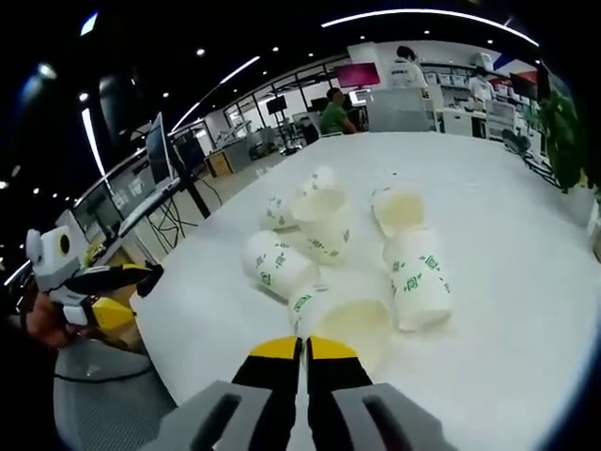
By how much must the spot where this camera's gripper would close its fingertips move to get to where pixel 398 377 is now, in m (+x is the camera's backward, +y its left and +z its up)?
(-0.003, -0.077, -0.071)

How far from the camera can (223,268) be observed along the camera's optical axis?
0.339 meters

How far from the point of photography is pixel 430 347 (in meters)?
0.140

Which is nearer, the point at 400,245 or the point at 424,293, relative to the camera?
the point at 424,293

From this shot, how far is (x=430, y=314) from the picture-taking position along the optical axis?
12.8 centimetres

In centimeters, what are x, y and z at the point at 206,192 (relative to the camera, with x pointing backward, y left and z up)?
(-376.5, 205.0, 100.4)

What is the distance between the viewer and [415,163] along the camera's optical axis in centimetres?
45.8

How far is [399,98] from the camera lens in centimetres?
99.7

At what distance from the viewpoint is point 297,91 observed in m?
3.691

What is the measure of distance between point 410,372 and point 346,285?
0.132 m

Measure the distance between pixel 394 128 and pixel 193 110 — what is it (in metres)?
5.413

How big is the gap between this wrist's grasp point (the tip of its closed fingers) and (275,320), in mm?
115

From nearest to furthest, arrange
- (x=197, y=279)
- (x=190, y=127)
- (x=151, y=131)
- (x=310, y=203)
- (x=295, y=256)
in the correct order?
(x=295, y=256)
(x=310, y=203)
(x=197, y=279)
(x=151, y=131)
(x=190, y=127)

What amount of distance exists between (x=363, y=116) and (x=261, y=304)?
126.92 inches

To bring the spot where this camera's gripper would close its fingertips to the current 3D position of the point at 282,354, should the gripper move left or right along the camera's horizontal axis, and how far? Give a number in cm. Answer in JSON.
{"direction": "left", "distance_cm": 2.1}

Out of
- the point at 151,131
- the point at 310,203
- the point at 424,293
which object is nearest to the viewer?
the point at 424,293

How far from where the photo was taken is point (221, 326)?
23.6 centimetres

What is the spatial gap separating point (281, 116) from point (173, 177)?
14.226 feet

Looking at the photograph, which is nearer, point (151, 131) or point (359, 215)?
point (359, 215)

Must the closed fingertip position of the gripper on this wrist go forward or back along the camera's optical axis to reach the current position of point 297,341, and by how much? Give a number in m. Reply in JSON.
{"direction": "back", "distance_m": 0.031}

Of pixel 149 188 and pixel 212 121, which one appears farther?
pixel 212 121

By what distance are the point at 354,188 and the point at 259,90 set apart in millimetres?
5363

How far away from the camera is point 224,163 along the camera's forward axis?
13.263 feet

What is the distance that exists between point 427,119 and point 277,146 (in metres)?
4.198

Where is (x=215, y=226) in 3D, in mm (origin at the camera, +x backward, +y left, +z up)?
(-498, 235, 33)

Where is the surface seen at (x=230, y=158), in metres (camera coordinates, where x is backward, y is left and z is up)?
(-3.974, 1.618, 1.829)

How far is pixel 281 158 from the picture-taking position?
12.852ft
